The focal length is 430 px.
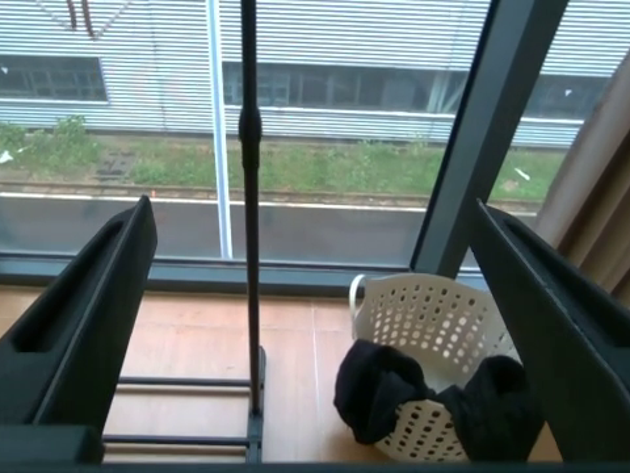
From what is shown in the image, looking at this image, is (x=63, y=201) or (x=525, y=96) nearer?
(x=525, y=96)

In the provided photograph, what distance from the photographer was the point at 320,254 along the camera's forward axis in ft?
4.604

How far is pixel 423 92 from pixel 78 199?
104.0 centimetres

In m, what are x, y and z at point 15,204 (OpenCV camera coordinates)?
(-0.943, -0.102, 1.254)

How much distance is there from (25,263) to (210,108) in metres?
0.843

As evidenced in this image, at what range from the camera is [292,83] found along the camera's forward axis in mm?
1047

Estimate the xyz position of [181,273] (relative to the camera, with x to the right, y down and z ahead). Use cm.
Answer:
(-41.6, 11.6, 129.6)

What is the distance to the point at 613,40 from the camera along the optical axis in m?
0.916

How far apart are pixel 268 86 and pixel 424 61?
0.375 meters

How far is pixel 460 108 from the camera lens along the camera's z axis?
1.072 meters

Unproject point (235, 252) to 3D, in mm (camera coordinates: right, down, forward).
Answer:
(-262, 53, 1385)

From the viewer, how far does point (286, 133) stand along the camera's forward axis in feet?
3.735

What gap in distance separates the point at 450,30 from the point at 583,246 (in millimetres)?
554

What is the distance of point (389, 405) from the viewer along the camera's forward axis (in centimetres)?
70.0

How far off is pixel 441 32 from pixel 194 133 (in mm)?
652

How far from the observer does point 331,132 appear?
114.1cm

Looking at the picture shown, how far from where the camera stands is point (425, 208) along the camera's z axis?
1.301m

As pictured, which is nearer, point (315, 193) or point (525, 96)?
point (525, 96)

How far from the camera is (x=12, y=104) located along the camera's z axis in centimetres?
105.6

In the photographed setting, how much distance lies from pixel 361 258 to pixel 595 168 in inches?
28.22
